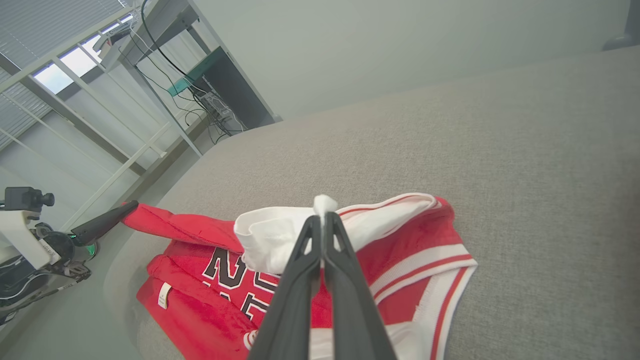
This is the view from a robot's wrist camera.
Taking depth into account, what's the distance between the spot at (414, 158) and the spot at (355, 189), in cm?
About 7 cm, straight-line.
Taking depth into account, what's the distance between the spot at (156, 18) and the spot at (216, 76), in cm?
About 42 cm, straight-line.
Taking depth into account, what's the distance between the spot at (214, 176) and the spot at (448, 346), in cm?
About 52 cm, straight-line.
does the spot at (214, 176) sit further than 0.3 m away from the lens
yes
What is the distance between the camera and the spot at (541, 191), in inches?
It's 7 in away.
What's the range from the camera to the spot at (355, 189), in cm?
28 cm from the camera.
